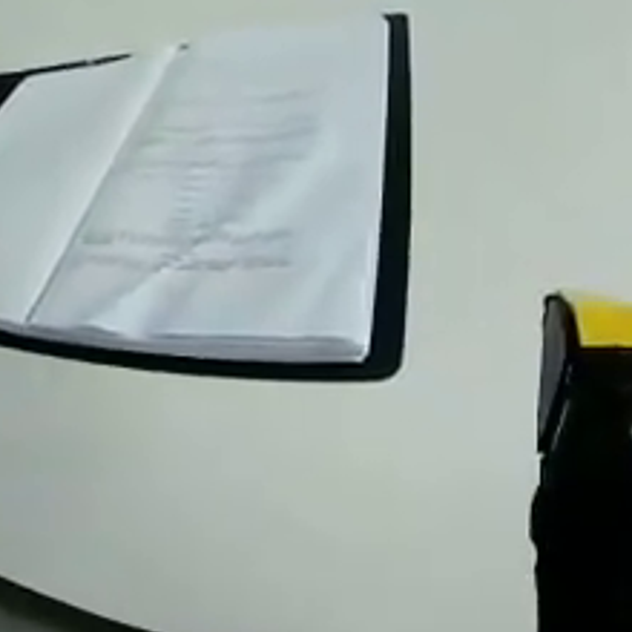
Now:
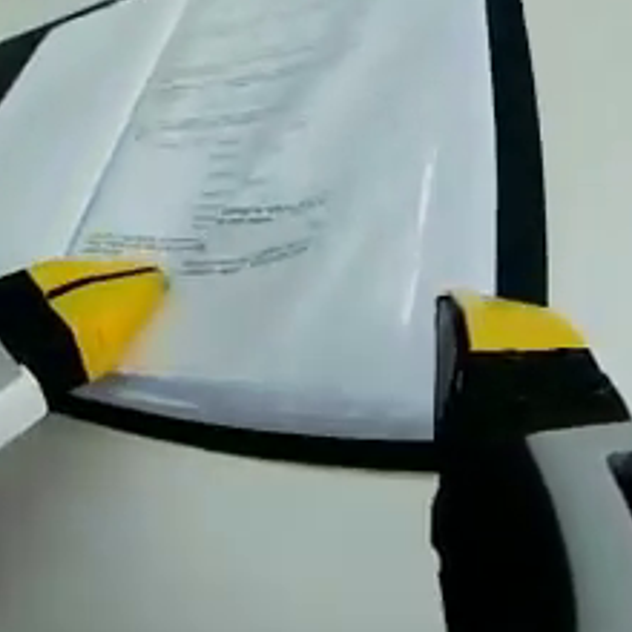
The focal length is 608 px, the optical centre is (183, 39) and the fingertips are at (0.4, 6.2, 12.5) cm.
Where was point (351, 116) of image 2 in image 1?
[286, 173]
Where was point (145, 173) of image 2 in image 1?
[126, 194]
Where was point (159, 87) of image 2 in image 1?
[137, 139]
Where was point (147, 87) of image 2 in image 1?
[127, 138]
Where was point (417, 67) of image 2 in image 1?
[335, 150]
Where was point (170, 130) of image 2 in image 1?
[147, 167]
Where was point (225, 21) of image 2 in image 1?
[191, 96]
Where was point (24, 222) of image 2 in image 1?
[14, 228]
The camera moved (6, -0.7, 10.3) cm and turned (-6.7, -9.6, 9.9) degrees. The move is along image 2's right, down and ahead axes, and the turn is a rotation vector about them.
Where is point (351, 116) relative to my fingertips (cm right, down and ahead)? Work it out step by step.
Same point in image 1: (286, 173)
Lens distortion: small
Without the rotation = (286, 173) rotated by (6.7, 9.6, -9.9) degrees = (408, 76)
Disparity in x = 408 − 351 = 57 px
Pixels from centre = 408 − 183 = 225 px
Depth = (focal length × move right − pixels from centre × move ahead) ÷ disparity = (608 × 6 − 225 × 10.3) ÷ 57 = (3648 − 2317.5) ÷ 57 = 1330.5 ÷ 57 = 23.3 cm
Right of the camera ≈ 6.7 cm
Down from the camera ≈ 3.1 cm
Offset = (right, down, depth) − fingertips = (6.7, 3.1, 23.3) − (0.4, 6.2, 12.5) = (6.3, -3.1, 10.8) cm
Is that point where the fingertips would close? no
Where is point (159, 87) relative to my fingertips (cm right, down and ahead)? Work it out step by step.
Same point in image 1: (137, 139)
Lens distortion: small
Without the rotation = (137, 139) rotated by (6.7, 9.6, -9.9) degrees = (250, 65)
Disparity in x = 250 − 159 = 91 px
Pixels from centre = 250 − 183 = 67 px
Depth = (focal length × move right − pixels from centre × move ahead) ÷ disparity = (608 × 6 − 67 × 10.3) ÷ 91 = (3648 − 690.1) ÷ 91 = 2957.9 ÷ 91 = 32.5 cm
Right of the camera = (x − centre x) × depth ÷ focal length = (159 − 183) × 32.5 ÷ 608 = -1.3 cm
Down from the camera = (y − centre y) × depth ÷ focal length = (87 − 39) × 32.5 ÷ 608 = 2.6 cm
Offset = (right, down, depth) − fingertips = (-1.3, 2.6, 32.5) − (0.4, 6.2, 12.5) = (-1.7, -3.6, 20.0) cm
Is that point where the fingertips would close? no
